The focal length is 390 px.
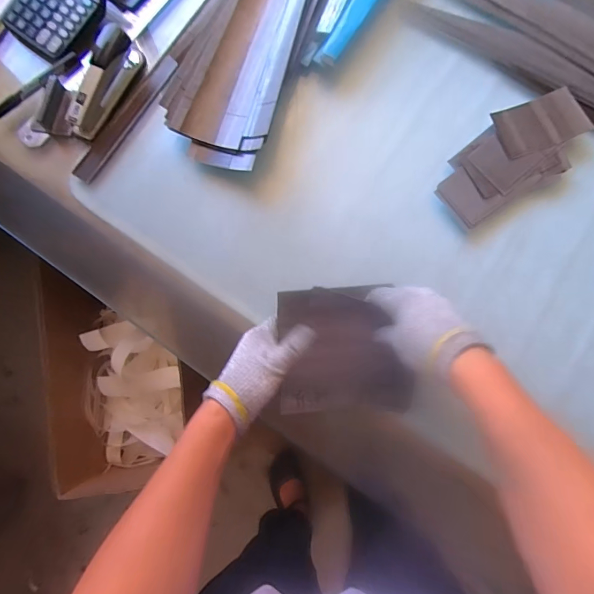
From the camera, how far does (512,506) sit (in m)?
0.297

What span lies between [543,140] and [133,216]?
1.870 ft

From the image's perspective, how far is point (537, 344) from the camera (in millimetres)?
488

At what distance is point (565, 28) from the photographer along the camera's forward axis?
1.906 feet

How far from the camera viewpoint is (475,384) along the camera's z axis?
32.5 centimetres

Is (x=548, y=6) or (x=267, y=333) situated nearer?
(x=267, y=333)

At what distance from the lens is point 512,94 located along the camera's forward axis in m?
0.558

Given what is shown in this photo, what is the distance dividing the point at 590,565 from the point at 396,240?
364 mm

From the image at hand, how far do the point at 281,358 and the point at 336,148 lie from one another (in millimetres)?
313

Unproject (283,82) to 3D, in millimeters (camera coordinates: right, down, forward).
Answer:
(-19, -295, 536)

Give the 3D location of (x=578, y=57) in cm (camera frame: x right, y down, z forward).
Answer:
(40.9, -34.8, 56.7)

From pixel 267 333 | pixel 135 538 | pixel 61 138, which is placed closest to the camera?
pixel 135 538

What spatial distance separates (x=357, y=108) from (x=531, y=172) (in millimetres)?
252

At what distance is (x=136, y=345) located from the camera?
83.5cm

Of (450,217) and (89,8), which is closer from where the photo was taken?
(450,217)

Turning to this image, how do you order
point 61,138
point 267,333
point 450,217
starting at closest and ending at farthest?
point 267,333
point 450,217
point 61,138

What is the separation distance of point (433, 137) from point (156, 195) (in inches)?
15.48

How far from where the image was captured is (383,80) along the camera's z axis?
56.4 centimetres

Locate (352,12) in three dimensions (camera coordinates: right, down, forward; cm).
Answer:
(8.3, -42.7, 58.3)

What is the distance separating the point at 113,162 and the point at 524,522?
0.626 meters

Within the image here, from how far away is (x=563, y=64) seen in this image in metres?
0.566

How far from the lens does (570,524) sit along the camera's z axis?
0.873 feet

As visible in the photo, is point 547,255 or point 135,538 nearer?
point 135,538
